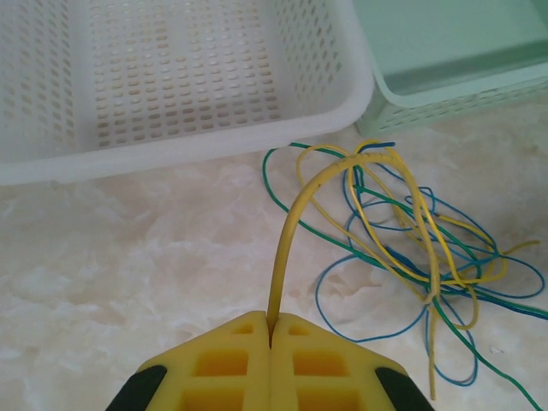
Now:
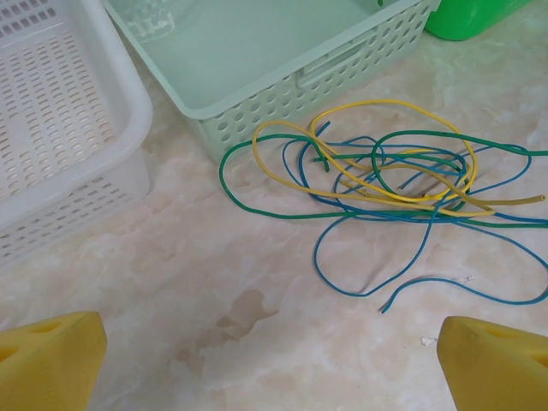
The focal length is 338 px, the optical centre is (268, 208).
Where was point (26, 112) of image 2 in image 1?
[187, 15]
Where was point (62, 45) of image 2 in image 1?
out of view
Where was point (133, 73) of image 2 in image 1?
[361, 46]
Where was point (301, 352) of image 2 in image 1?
[393, 325]
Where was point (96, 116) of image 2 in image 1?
[256, 45]
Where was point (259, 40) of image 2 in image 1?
[430, 20]
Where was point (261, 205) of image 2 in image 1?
[391, 191]
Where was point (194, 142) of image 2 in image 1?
hidden
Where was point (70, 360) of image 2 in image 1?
on the gripper
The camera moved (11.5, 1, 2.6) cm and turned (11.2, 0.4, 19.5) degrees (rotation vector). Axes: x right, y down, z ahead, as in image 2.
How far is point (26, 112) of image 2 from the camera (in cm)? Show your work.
Same point in image 1: (187, 15)
Lens distortion: small
Without the rotation = (187, 15) rotated by (-11.2, -0.4, -19.5) degrees = (146, 128)
Shift in x = 146 - 26 = 120 px
Pixels from centre = 146 - 268 = -122 px
Depth = (focal length * move right - pixels from centre * move ahead) / shift = (338 * 11.5 - (-122) * 2.6) / 120 = (3887 - (-317.2)) / 120 = 4204.2 / 120 = 35.0 cm
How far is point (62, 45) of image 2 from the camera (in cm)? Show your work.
Same point in image 1: out of view, so can't triangulate
Estimated depth ≈ 38.1 cm
